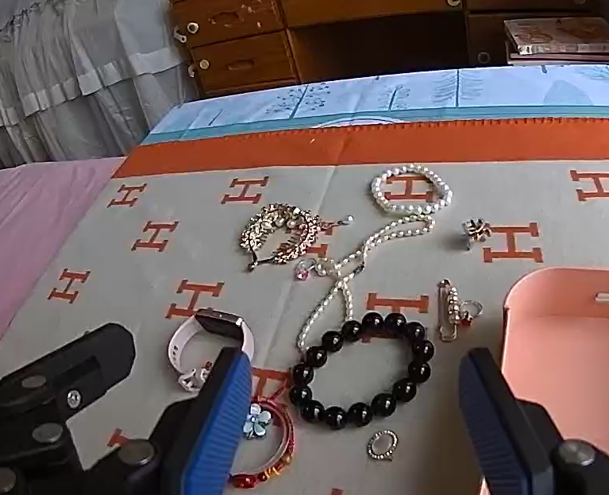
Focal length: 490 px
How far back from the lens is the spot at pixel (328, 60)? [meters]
The spot at pixel (328, 60) sits about 1.425 m away.
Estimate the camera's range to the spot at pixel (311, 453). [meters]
Around 0.280 m.
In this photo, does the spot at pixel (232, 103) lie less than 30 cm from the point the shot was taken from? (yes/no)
No.
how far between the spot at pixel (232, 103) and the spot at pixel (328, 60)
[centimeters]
Close to 83.5 cm.
